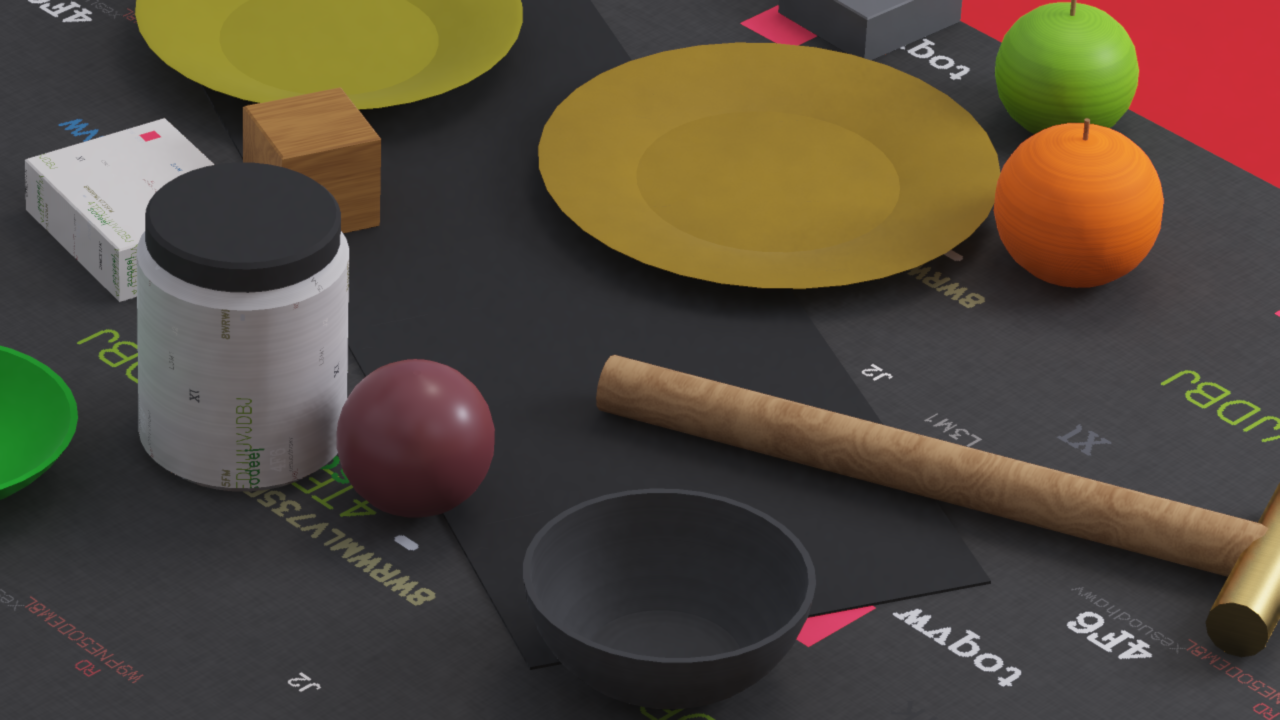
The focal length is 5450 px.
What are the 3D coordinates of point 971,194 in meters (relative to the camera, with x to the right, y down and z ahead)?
(0.153, -0.076, 2.510)

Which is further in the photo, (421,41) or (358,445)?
(421,41)

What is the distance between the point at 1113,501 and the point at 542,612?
0.270 meters

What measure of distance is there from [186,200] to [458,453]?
0.158 metres

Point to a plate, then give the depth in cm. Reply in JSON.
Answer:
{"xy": [769, 165], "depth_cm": 254.0}

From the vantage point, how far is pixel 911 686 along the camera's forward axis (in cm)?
222.3

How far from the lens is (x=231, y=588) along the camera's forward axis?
2259 millimetres

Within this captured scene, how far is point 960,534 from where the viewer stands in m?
2.312

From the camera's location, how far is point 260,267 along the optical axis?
2252mm

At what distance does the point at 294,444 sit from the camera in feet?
7.559

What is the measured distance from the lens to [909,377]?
94.85 inches

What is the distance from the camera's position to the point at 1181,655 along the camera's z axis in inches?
88.51

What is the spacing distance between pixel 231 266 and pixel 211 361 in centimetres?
4.6

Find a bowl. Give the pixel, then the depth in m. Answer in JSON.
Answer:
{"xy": [668, 595], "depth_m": 2.250}

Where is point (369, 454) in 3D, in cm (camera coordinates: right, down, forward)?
(-11.2, 3.9, 226.6)

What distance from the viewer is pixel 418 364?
7.485 feet

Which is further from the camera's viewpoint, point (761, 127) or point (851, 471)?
point (761, 127)

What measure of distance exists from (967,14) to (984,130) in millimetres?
1613
